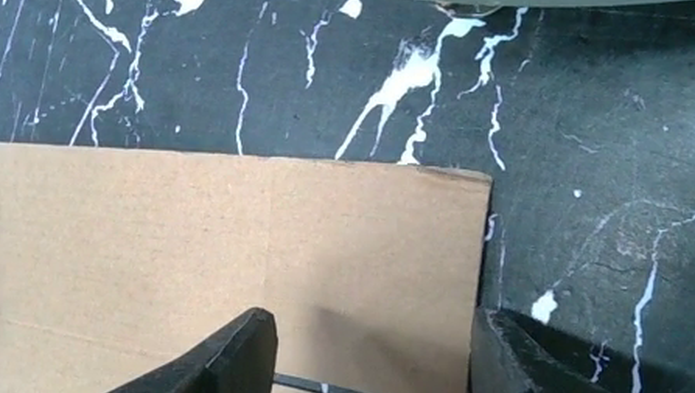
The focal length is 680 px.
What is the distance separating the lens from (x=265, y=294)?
182 mm

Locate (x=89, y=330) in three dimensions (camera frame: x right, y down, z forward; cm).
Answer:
(-8.0, 4.2, 21.3)

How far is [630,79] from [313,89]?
80mm

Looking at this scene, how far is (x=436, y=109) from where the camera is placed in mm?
163

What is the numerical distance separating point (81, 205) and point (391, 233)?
0.361 ft

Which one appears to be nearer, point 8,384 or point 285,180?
point 285,180

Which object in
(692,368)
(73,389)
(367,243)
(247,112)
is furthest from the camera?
(73,389)

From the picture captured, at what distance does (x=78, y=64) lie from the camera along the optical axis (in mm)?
228

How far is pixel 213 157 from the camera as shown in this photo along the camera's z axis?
7.71 inches

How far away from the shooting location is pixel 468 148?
15.8 centimetres

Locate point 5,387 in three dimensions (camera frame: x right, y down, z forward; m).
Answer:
(-0.114, 0.064, 0.230)

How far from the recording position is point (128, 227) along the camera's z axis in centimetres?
20.9

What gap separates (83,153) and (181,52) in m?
0.048

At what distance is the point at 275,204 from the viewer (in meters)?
0.183

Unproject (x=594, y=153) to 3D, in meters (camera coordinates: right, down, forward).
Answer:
(0.054, -0.009, 0.143)

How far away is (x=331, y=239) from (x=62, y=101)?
0.372 feet

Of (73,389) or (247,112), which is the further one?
(73,389)

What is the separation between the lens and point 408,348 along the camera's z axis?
0.159 meters

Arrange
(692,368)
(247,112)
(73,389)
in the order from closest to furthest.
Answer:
(692,368) < (247,112) < (73,389)

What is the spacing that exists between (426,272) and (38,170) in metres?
0.144

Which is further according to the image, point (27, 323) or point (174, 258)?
point (27, 323)

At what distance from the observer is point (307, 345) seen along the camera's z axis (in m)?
0.174
